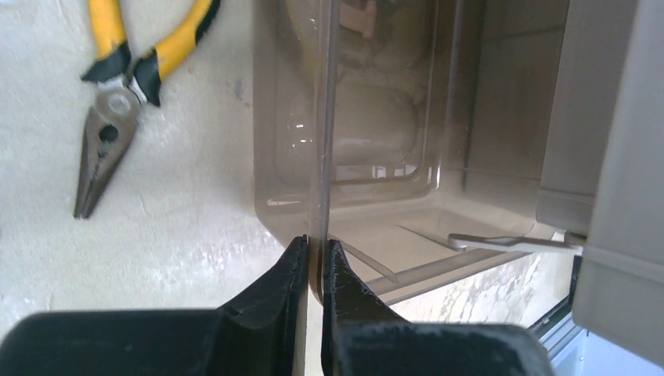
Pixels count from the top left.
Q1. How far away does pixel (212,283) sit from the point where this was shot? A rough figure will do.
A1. 217 mm.

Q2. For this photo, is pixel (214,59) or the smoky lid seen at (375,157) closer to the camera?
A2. Pixel (214,59).

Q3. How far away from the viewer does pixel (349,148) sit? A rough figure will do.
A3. 263 mm.

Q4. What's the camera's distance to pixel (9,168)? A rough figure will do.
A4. 152 mm.

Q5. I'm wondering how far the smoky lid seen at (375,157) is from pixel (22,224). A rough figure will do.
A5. 222 mm.

